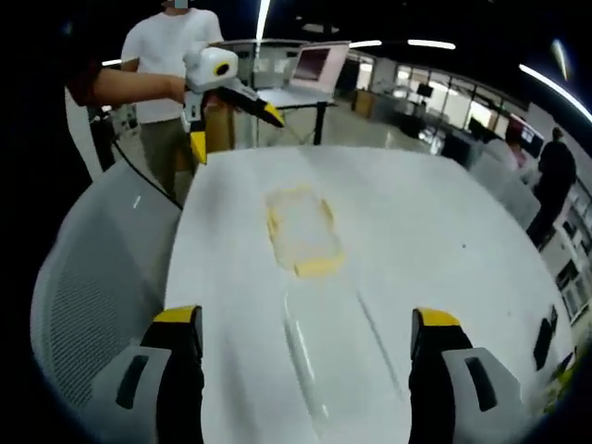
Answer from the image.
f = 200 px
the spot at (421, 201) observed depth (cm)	44.5
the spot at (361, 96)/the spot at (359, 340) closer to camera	spot at (359, 340)
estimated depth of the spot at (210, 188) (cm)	41.2
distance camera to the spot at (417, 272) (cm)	28.6
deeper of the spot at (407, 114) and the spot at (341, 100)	spot at (341, 100)
